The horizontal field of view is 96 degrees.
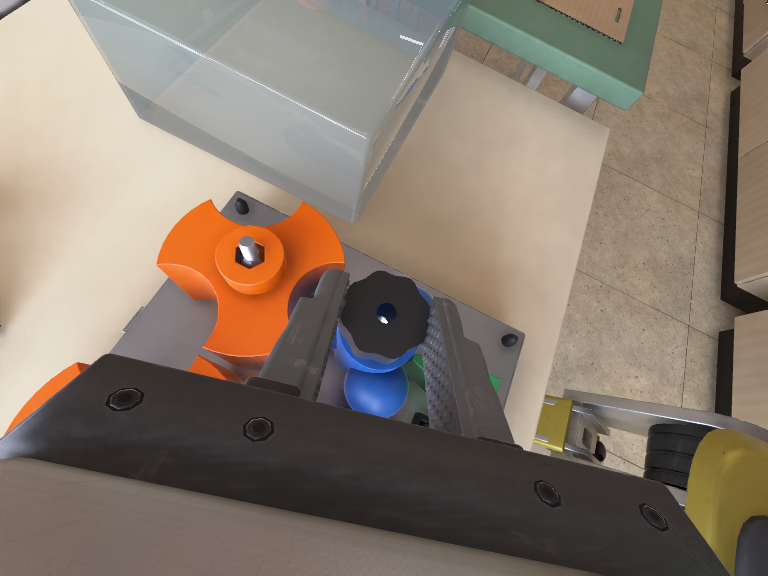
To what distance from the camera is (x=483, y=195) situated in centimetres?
38.6

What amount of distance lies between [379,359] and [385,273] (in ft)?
0.119

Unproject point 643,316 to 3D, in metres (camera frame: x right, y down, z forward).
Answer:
(1.007, 0.111, 1.345)

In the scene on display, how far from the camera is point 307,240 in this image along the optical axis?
21.5 centimetres

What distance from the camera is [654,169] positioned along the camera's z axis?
5.381ft

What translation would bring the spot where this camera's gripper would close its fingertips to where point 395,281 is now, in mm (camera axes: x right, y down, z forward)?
(4, -10, -5)

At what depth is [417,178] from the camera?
0.378 m

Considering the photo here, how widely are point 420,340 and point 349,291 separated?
35 mm

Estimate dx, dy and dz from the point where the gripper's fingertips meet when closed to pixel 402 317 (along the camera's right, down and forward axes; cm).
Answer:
(0.7, 0.5, -1.0)

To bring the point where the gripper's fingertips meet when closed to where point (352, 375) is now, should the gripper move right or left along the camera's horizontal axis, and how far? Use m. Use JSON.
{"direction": "left", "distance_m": 0.020}

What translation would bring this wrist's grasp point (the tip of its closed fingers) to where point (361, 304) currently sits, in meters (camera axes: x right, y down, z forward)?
(-0.010, 0.000, -0.011)

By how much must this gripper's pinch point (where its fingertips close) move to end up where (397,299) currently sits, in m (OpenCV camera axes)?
(0.005, -0.002, -0.007)

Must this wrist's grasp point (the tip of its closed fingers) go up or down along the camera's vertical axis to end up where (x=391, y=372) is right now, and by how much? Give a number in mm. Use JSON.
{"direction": "down", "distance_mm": 45}

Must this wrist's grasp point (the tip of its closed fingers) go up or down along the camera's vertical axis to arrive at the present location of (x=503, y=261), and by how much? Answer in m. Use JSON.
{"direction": "up", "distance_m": 0.034}

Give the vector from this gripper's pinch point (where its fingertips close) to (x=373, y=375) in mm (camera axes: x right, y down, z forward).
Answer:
(-7, 46, 55)

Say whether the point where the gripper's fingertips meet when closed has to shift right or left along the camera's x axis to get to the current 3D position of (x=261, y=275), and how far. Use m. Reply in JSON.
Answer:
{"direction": "left", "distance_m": 0.067}

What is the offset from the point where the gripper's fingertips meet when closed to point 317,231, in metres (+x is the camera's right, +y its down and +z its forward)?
(-0.043, -0.042, 0.065)

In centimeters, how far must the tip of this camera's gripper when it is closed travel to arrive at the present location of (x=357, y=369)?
7.6

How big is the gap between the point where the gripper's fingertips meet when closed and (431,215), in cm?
23.3

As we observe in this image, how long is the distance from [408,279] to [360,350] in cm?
3.7
